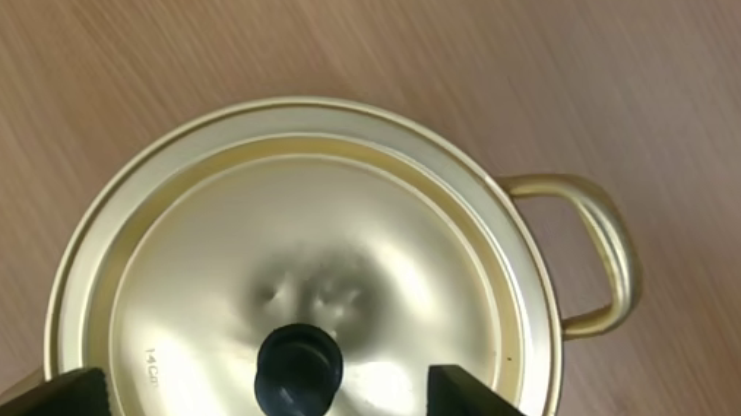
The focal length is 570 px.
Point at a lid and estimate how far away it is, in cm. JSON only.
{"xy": [268, 280], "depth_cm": 19.0}
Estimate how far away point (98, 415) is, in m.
0.112
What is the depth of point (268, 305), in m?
0.190
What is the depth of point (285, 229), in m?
0.190
